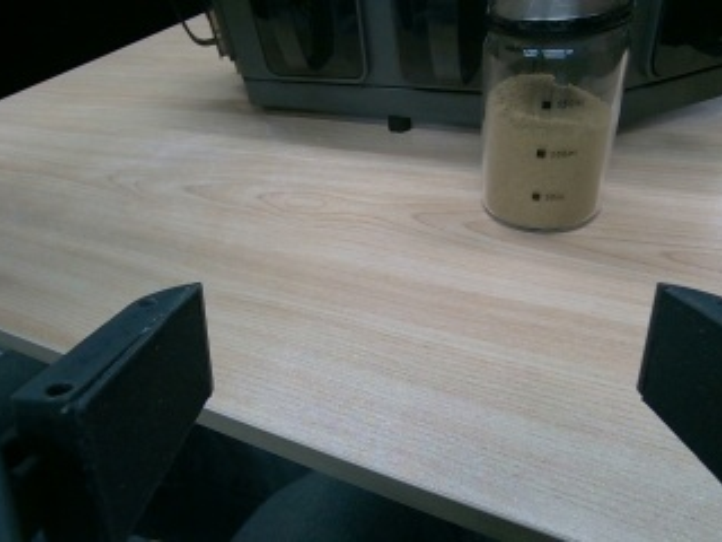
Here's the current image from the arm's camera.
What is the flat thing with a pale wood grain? It is a tabletop.
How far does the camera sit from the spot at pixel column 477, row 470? roughly 14.1 cm
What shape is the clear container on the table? It is a cylinder.
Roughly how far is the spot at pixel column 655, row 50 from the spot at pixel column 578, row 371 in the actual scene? roughly 18.3 cm
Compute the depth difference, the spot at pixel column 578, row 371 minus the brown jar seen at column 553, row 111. roughly -2.7 cm
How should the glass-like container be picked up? Grip its sides gently, keeping it upright.
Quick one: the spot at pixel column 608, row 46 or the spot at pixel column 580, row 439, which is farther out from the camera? the spot at pixel column 608, row 46
